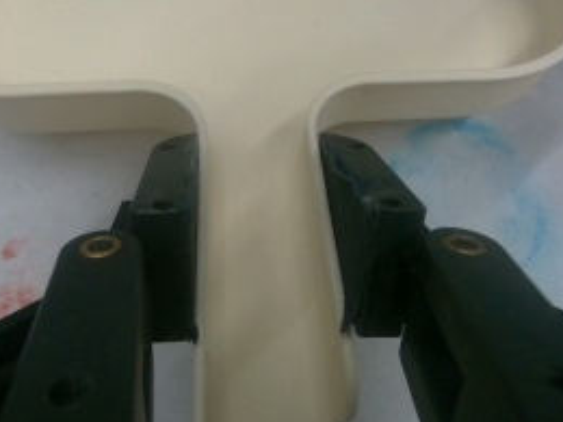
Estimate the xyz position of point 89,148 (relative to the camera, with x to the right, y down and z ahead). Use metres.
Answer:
(-0.058, -0.019, 0.136)

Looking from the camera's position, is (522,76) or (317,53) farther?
(317,53)

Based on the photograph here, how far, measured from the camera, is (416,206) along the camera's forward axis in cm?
7.8

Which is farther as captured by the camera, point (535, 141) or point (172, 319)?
point (535, 141)

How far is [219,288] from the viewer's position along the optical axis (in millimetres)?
99

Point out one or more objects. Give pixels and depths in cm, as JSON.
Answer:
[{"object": "cream dustpan", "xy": [252, 44], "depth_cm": 13.6}]

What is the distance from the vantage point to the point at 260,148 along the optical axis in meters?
0.117

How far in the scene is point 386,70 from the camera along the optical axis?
136 millimetres

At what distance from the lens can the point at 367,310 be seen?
0.081 metres

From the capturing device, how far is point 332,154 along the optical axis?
9.6cm

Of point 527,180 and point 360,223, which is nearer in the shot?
point 360,223

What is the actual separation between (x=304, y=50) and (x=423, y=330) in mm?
91

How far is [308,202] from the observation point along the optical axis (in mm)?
104

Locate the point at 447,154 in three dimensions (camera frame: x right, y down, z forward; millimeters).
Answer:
(48, -16, 141)

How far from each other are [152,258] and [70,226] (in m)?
0.067

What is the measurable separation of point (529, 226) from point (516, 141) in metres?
0.026

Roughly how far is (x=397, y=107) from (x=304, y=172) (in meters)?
0.028

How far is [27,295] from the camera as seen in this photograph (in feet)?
0.399
